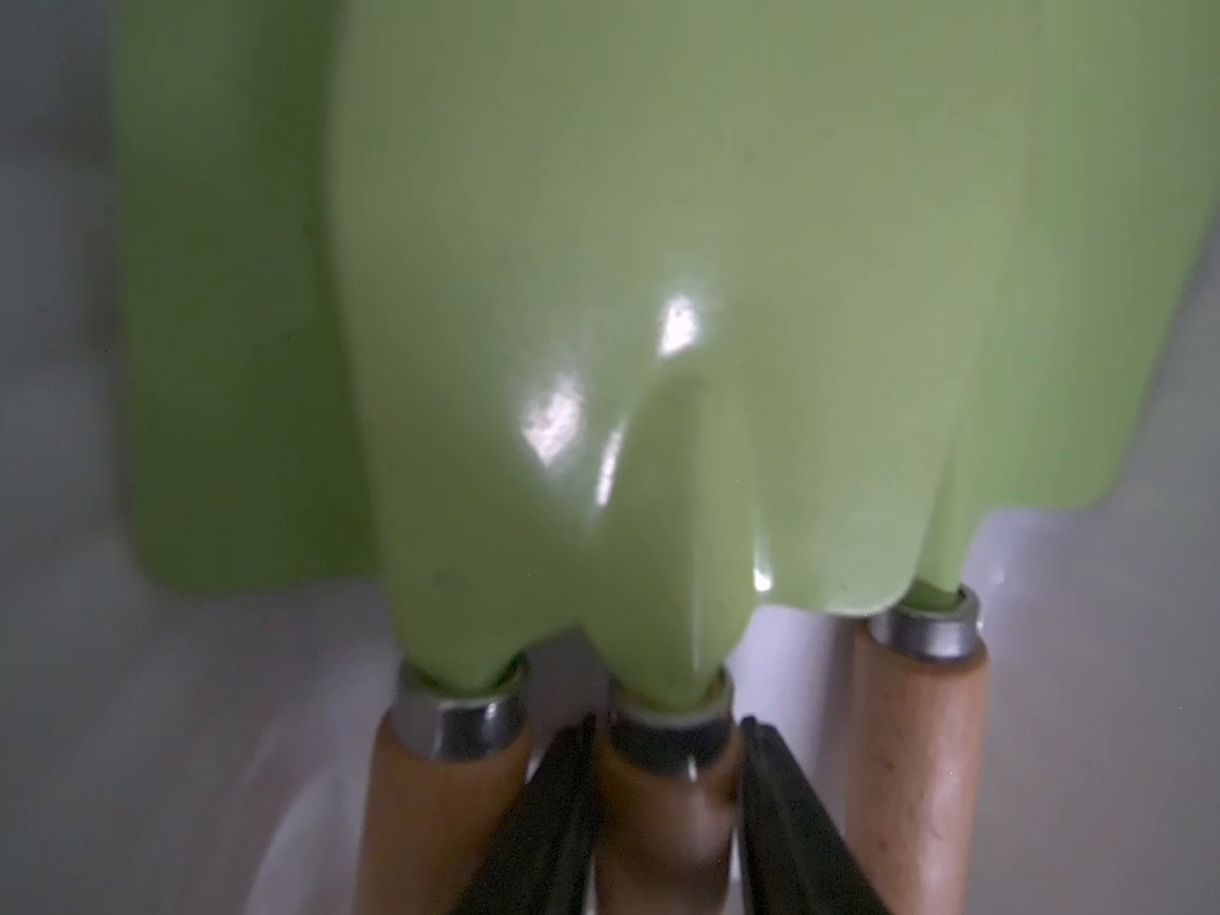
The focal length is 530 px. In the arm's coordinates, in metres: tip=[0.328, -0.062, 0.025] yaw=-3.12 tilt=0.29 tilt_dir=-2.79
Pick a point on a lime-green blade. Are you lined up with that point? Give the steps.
Lime-green blade: at (1147, 64)
Where the gripper would land: (656, 759)
Error right in the picture ≈ 0.060 m
Error up in the picture ≈ 0.099 m
Picture right, in the arm's axes = (cos(yaw), sin(yaw)) = (cos(-3.12), sin(-3.12)) = (-1.000, -0.022)
Picture up, in the arm's axes = (-sin(yaw), cos(yaw)) = (0.022, -1.000)
Move = error right · picture right + error up · picture up = 0.060 · (-1.000, -0.022) + 0.099 · (0.022, -1.000) = (-0.058, -0.100) m
New position = tip + move = (0.328, -0.062) + (-0.058, -0.100) = (0.270, -0.162) m
Length of the move = √((-0.058)² + (-0.100)²) = 0.116 m
Lined up (within 0.02 m)? 0.116 ≥ 0.02, so no
